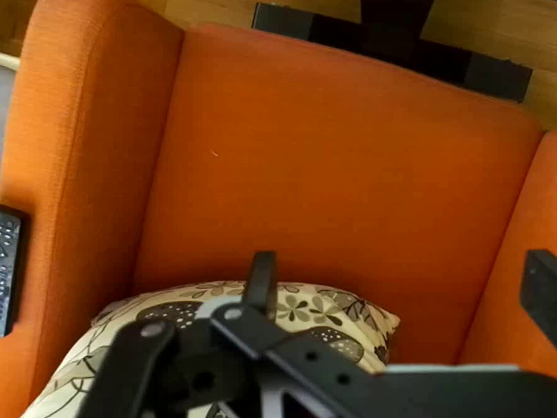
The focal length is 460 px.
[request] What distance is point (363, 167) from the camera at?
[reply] That's 68.7 centimetres.
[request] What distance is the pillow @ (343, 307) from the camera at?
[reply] That's 65.1 centimetres.
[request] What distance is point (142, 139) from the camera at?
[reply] That's 67.5 centimetres.
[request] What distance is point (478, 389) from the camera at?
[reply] That's 8.8 centimetres.
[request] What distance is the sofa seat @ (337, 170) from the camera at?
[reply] That's 69.5 centimetres.
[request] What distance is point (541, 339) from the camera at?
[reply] That's 50.9 centimetres.
